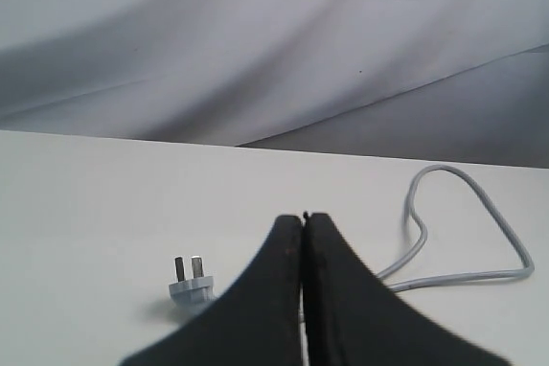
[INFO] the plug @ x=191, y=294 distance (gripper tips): 29 cm
